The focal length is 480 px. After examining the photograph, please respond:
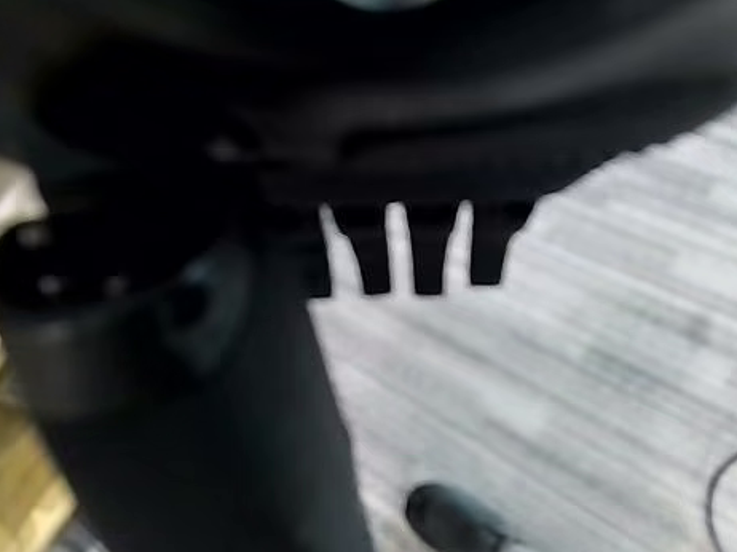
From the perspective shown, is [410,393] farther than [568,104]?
Yes

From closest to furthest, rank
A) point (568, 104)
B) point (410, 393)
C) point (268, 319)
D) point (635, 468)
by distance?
1. point (568, 104)
2. point (268, 319)
3. point (635, 468)
4. point (410, 393)

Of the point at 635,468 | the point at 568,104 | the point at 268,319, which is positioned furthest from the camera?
the point at 635,468

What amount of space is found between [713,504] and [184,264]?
0.563m

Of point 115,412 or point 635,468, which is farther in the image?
point 635,468

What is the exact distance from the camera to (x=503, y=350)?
55.1 centimetres

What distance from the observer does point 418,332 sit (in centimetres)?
59.3

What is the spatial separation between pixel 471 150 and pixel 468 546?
1.613 ft

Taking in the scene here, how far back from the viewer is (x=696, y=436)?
1.506ft

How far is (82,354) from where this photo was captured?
0.063 m

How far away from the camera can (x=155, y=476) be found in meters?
0.074

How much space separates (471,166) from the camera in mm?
66

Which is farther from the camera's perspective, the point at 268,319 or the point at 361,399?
the point at 361,399

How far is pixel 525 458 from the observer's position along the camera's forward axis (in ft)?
1.637

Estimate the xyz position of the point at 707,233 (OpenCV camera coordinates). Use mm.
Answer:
(397, -51, 528)

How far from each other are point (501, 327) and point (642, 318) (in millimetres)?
158

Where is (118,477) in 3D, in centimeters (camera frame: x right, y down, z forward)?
(-3.6, 2.9, 7.4)

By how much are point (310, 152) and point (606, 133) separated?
0.123 feet

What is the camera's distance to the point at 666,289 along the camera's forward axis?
52.0 centimetres

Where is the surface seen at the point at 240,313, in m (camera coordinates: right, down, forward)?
(-0.018, 0.005, 0.072)

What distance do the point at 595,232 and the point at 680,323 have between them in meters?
0.143

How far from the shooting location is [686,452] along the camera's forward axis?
0.457 m

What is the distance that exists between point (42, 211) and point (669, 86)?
0.086 m
